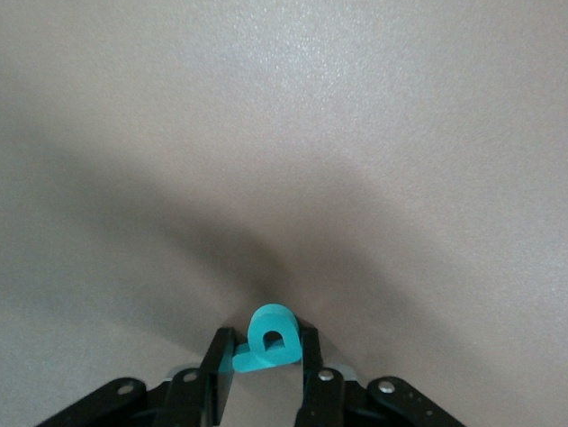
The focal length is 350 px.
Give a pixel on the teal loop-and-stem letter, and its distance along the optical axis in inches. <273, 318>, 5.5 in
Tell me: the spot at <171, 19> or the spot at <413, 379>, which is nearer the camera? The spot at <171, 19>.
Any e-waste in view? No.
